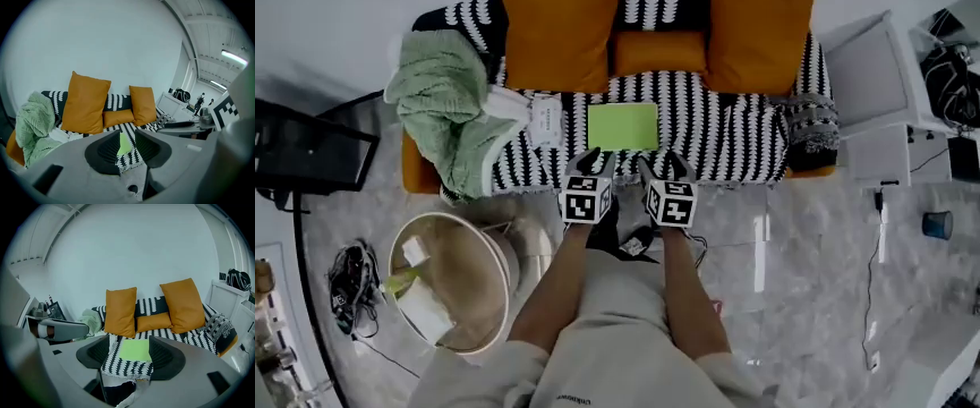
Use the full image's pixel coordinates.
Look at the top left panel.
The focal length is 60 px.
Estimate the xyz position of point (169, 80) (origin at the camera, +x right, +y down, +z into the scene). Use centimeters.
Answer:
(97.2, -45.3, 118.0)

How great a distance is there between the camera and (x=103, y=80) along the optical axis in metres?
0.527

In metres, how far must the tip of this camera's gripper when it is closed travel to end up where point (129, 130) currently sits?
0.568

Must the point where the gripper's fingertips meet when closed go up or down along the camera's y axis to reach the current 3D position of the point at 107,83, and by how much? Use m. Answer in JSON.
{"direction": "up", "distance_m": 0.212}

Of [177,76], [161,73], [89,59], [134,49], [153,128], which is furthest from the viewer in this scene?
[177,76]

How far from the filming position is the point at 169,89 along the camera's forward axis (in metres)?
1.470

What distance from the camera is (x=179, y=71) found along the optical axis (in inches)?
56.88

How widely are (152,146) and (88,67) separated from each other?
2.286 ft

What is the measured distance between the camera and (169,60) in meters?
0.910

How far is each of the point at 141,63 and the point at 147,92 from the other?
407 mm

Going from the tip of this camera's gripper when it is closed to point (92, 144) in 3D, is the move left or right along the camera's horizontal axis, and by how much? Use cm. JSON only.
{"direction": "left", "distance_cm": 4.9}

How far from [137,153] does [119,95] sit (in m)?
0.635

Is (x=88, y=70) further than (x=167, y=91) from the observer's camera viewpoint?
No

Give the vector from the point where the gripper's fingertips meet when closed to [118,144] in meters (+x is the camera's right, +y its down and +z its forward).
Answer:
(-0.026, 0.030, -0.012)

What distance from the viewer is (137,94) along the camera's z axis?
0.736 metres

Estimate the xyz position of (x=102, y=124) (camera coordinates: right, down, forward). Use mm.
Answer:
(-251, 248, 567)

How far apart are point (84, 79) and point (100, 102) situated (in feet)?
0.748

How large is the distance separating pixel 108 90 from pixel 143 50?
2.198ft

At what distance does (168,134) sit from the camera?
0.308 ft

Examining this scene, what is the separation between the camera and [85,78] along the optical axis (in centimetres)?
41.7

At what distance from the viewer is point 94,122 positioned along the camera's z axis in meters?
0.440

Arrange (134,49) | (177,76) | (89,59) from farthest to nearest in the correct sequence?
(177,76) → (134,49) → (89,59)

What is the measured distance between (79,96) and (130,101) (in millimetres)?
582

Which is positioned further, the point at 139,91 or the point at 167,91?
the point at 167,91

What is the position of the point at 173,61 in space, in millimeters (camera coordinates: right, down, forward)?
(967, -835, 961)

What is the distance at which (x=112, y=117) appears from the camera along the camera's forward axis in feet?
1.968
